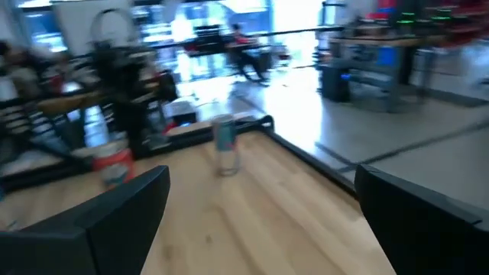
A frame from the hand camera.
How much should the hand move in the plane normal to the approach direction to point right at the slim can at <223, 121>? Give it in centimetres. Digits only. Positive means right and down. (-5.2, 10.5)
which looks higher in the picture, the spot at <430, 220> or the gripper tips the gripper tips
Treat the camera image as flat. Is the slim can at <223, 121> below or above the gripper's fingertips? above
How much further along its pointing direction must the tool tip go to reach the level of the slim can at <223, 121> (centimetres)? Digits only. 43.0
